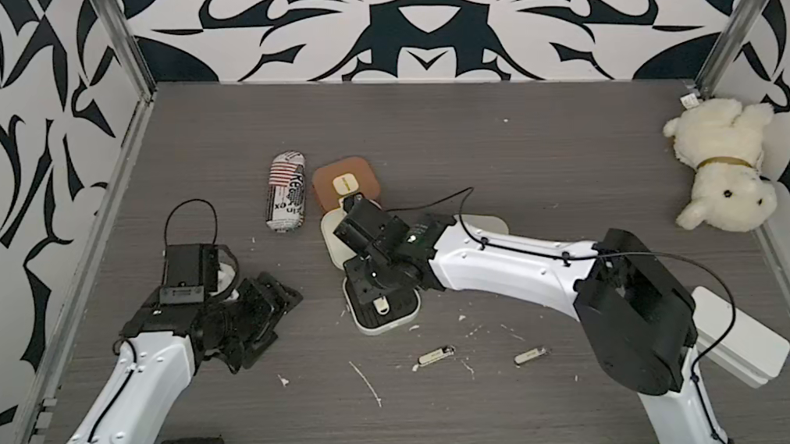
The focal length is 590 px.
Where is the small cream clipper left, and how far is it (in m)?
(430, 357), 0.877 m
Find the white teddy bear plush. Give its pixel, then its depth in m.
(714, 137), 1.041 m
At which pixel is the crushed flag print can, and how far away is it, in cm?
(287, 183), 103.0 cm
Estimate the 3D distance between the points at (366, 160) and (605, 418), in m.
0.56
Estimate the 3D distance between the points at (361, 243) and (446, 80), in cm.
61.4
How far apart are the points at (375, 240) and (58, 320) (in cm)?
61.1
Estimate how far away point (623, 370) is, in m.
0.53
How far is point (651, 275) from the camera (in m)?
0.54
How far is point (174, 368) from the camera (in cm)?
56.6
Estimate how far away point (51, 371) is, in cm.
91.0
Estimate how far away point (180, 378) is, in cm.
57.9
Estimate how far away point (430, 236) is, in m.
0.67
